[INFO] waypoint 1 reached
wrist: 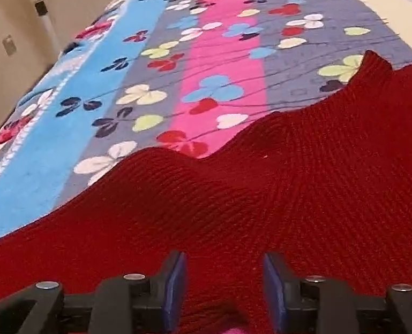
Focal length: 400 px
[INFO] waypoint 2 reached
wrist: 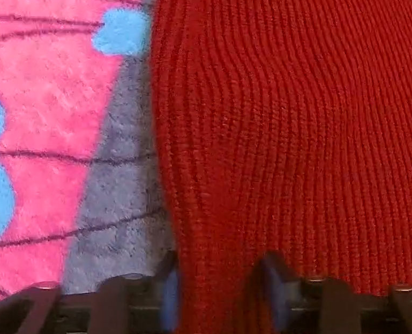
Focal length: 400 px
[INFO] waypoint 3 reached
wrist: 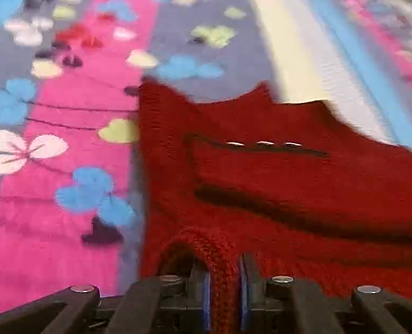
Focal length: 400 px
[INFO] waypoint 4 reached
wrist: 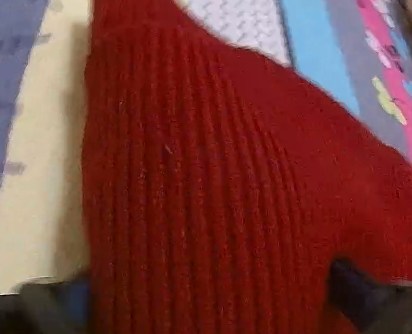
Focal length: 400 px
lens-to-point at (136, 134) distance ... 14.3 cm
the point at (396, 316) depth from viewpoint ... 7.7 cm
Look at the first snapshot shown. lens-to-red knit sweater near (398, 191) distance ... 25.7 cm
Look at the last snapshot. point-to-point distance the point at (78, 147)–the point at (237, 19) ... 18.9 cm
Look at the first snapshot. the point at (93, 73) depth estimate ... 62.4 cm
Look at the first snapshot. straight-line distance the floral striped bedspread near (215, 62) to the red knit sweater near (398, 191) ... 35.7 cm
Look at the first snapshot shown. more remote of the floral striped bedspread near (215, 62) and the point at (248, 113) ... The floral striped bedspread near (215, 62)
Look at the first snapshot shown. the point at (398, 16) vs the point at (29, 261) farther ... The point at (398, 16)
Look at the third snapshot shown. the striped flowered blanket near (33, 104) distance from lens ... 39.0 cm
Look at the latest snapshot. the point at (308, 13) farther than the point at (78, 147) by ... 22.5 cm
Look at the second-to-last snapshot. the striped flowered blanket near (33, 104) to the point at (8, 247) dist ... 17.2 cm
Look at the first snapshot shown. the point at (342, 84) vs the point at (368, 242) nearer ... The point at (368, 242)
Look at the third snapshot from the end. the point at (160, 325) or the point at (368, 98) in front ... The point at (160, 325)
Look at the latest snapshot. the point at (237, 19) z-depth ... 31.1 cm
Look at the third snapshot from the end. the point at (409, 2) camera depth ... 25.2 cm
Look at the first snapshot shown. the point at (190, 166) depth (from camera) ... 31.1 cm
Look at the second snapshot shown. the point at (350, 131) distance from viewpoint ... 18.6 cm
